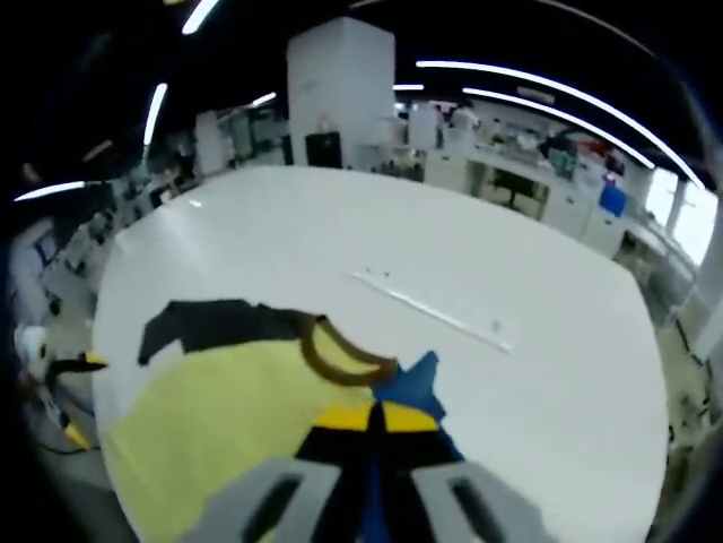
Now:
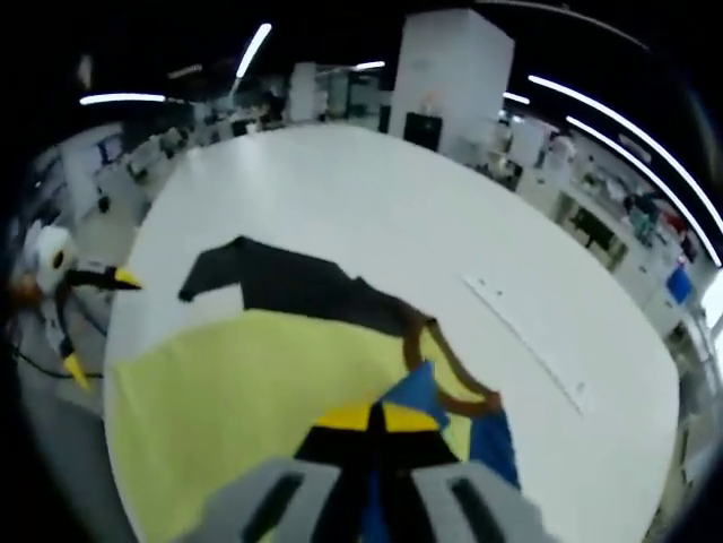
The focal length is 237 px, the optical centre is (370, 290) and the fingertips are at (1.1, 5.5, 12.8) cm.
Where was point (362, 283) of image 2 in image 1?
[262, 307]
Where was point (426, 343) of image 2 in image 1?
[319, 337]
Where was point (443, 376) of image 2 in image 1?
[338, 358]
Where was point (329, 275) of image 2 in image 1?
[238, 310]
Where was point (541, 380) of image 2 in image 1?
[448, 335]
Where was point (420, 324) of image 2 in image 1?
[312, 323]
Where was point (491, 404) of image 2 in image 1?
[388, 369]
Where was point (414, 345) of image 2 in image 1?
[308, 341]
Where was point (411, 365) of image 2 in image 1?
[309, 358]
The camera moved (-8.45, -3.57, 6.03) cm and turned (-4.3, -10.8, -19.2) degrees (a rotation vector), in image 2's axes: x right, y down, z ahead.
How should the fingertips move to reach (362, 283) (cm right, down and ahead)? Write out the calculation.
In image 1: (262, 307)
Lens distortion: too large to triangulate
Depth ≈ 30.5 cm
Right of the camera = (x − centre x) × depth / focal length = (362 − 370) × 30.5 / 237 = -1.0 cm
Down from the camera = (y − centre y) × depth / focal length = (283 − 290) × 30.5 / 237 = -0.9 cm
Offset = (right, down, depth) − fingertips = (-1.0, -0.9, 30.5) − (1.1, 5.5, 12.8) = (-2.1, -6.4, 17.7) cm
If I closed now, would that point be between the fingertips? no
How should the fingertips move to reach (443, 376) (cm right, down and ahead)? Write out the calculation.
In image 1: (338, 358)
Lens distortion: too large to triangulate
Depth ≈ 22.9 cm
Right of the camera ≈ 7.7 cm
Down from the camera ≈ 9.0 cm
Offset = (right, down, depth) − fingertips = (7.7, 9.0, 22.9) − (1.1, 5.5, 12.8) = (6.6, 3.5, 10.1) cm
If I closed now, would that point be between the fingertips? no
